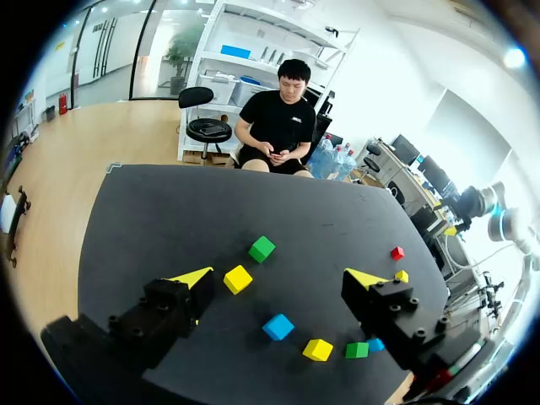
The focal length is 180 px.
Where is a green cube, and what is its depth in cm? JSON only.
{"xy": [261, 249], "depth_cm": 28.8}
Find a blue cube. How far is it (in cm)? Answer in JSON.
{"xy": [278, 326], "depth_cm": 20.8}
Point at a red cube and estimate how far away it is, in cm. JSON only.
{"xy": [396, 253], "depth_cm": 45.2}
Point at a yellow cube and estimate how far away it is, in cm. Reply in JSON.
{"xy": [237, 278], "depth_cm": 23.6}
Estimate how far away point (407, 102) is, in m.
2.14
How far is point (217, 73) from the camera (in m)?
0.99
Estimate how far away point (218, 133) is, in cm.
102.3
